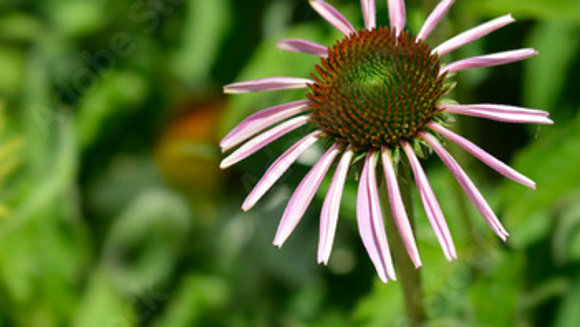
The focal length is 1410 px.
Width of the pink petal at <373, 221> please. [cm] about 0.5 centimeters
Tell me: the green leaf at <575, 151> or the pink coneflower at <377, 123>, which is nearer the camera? the pink coneflower
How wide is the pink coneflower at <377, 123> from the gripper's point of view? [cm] about 7.3 centimeters
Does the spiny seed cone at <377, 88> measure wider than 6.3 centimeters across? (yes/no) no
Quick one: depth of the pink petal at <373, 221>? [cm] about 30.0 centimeters
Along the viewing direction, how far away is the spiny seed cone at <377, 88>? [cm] about 31.4 centimeters
